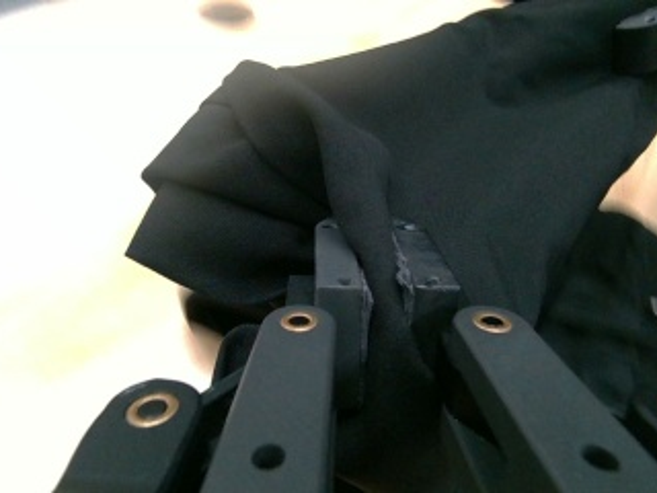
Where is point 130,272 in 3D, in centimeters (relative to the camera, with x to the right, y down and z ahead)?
(-9.4, 1.2, 20.8)

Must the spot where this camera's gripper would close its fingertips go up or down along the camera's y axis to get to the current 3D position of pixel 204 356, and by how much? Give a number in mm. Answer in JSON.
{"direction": "down", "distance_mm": 41}

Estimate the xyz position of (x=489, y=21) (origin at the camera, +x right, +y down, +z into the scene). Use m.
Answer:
(0.066, -0.092, 0.181)

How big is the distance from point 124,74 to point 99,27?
6.1cm

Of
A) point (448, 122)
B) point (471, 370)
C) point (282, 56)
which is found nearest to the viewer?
point (471, 370)

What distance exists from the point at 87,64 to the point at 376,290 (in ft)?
0.971

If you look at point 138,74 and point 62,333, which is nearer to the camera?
point 62,333

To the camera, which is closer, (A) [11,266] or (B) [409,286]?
(B) [409,286]

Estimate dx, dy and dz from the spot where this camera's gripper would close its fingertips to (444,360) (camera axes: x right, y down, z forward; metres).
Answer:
(0.012, 0.014, -0.034)

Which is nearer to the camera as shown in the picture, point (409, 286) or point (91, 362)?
point (409, 286)

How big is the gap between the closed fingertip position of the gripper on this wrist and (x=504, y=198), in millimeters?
66

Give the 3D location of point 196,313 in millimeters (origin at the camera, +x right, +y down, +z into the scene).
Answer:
(-61, 30, 202)

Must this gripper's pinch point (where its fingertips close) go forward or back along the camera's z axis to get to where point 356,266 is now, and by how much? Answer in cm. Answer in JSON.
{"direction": "back", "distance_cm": 2.3}

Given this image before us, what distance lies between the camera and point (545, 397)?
0.057 metres

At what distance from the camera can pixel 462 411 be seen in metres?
0.072

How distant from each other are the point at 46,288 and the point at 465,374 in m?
0.196

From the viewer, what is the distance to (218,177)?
13.0cm

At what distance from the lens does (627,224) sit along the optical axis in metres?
0.277

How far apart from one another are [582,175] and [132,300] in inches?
7.63

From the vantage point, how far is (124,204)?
23.0 centimetres

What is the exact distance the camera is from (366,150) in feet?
0.358

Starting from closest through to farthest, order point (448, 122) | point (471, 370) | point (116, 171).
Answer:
point (471, 370) < point (448, 122) < point (116, 171)

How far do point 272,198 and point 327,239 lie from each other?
0.036 metres

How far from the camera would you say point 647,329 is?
0.227 m

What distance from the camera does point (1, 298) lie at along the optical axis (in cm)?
19.0

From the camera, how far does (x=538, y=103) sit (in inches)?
7.05

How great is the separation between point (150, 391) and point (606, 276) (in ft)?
0.857
